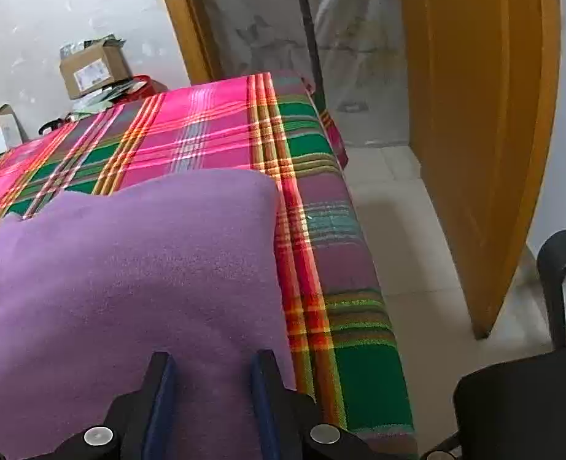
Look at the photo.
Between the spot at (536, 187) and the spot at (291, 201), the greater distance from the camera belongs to the spot at (536, 187).
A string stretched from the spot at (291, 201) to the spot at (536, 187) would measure 24.0 inches.
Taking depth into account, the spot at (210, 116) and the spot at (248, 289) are 11.2 inches apart.
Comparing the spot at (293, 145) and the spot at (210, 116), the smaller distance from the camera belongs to the spot at (293, 145).
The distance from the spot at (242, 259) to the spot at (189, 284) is 0.9 inches.
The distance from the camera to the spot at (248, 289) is 5.3 inches.
